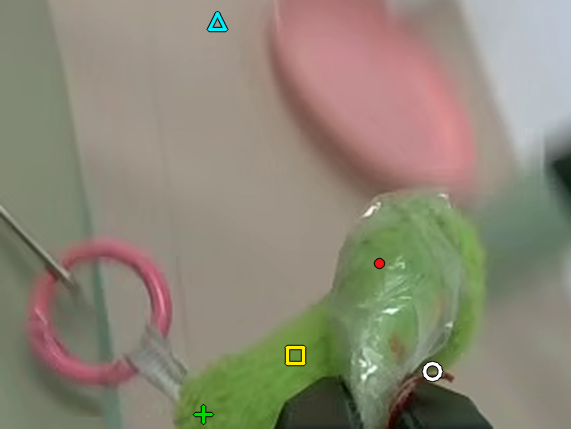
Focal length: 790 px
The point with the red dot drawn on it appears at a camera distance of 4 in.
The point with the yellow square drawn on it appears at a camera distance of 4 in.
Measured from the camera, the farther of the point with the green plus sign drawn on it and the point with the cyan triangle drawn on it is the point with the cyan triangle drawn on it.
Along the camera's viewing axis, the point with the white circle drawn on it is 4 in out.
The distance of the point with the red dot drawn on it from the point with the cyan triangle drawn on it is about 18 in.
